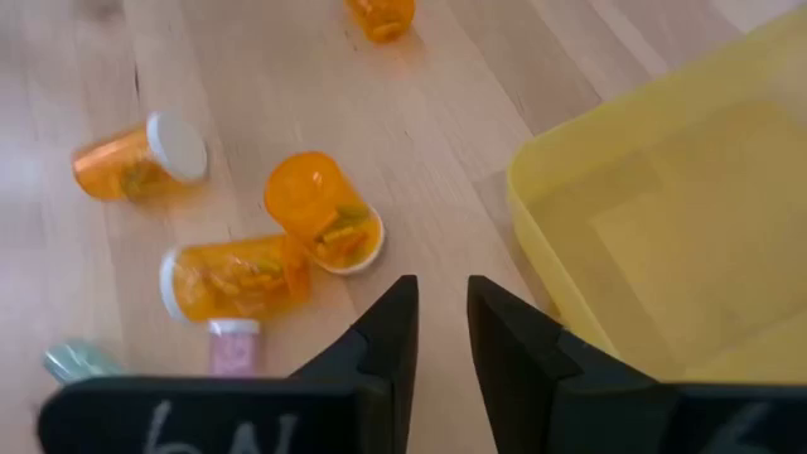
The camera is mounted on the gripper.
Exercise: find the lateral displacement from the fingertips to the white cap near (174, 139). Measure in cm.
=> 15.6 left
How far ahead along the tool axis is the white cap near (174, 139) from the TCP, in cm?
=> 16.6
